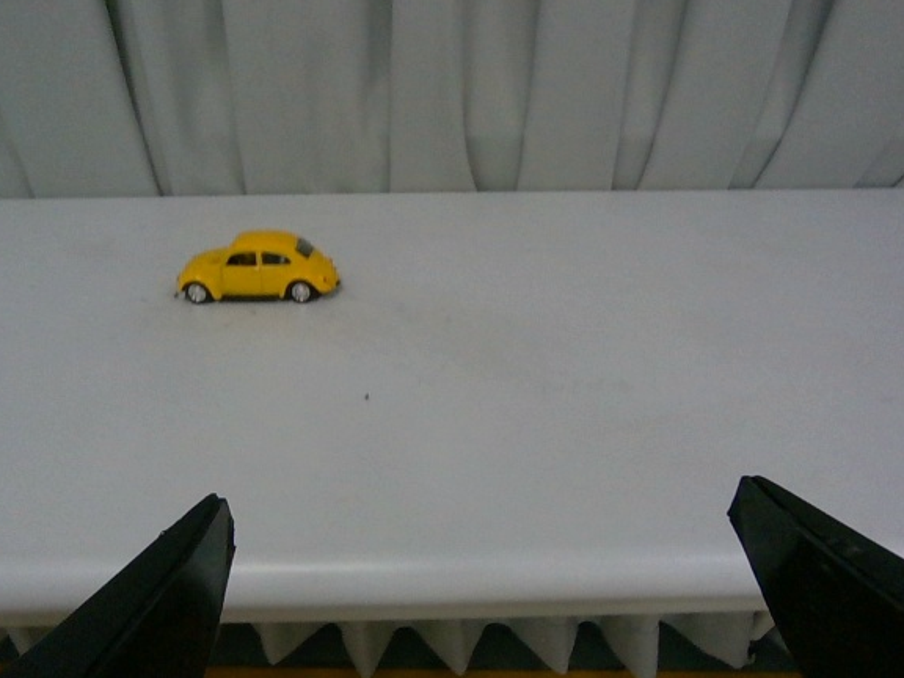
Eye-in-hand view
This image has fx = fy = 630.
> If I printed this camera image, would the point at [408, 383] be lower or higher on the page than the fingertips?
higher
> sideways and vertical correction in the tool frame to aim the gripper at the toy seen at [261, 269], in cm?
left: 12.1cm; down: 11.2cm
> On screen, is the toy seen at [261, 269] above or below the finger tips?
above
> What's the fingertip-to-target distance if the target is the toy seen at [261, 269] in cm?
41.1cm
